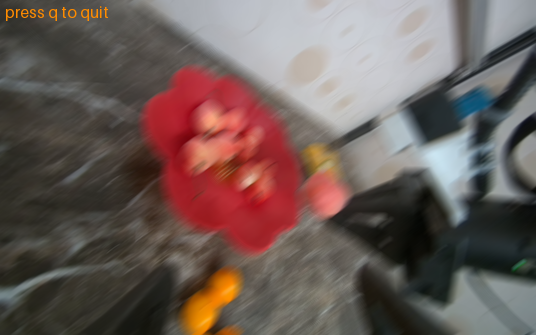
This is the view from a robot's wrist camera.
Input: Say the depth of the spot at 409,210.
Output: Estimated at 15.3 centimeters.
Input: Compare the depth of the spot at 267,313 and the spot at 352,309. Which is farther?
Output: The spot at 352,309 lies farther out.
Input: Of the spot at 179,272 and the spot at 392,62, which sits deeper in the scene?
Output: Looks like the spot at 392,62.
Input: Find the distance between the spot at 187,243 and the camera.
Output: The camera is 21.7 centimeters from the spot at 187,243.
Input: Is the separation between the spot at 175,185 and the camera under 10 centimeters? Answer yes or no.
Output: No.
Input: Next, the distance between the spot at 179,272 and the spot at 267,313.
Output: 13.3 centimeters or so.
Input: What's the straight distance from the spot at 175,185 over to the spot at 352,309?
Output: Roughly 42.4 centimeters.
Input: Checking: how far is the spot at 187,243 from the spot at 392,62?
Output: Somewhere around 66.3 centimeters.
